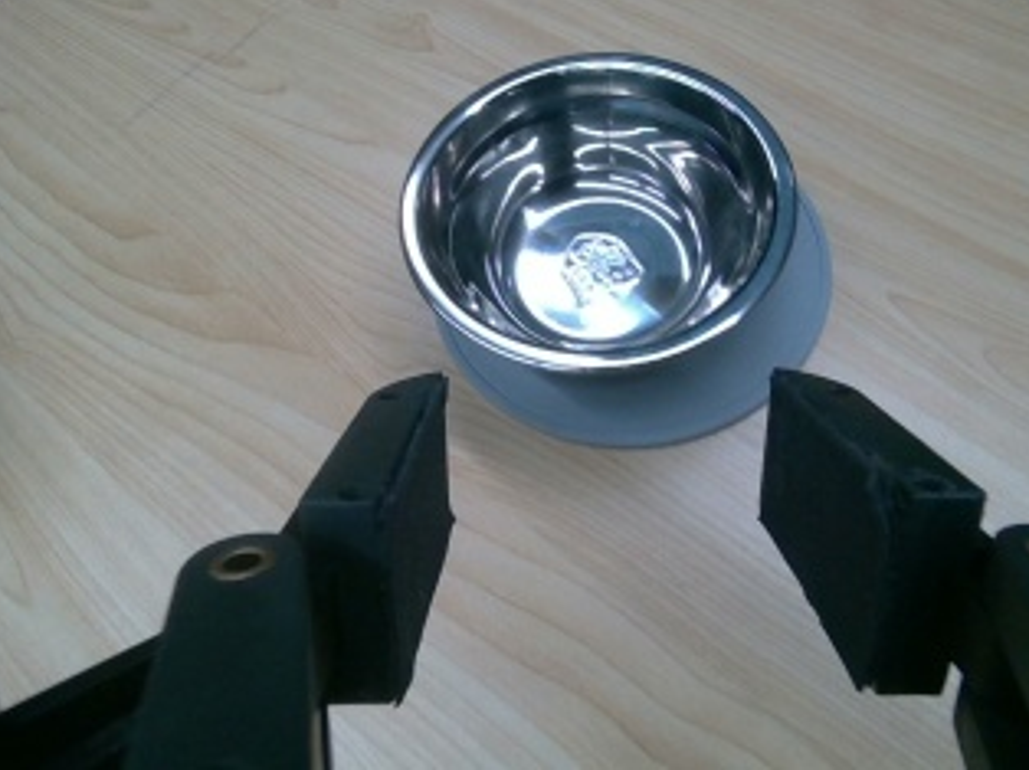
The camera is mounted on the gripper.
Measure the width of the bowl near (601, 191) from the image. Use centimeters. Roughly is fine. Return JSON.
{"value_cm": 14}

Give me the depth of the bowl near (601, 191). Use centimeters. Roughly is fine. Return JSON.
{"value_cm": 30}

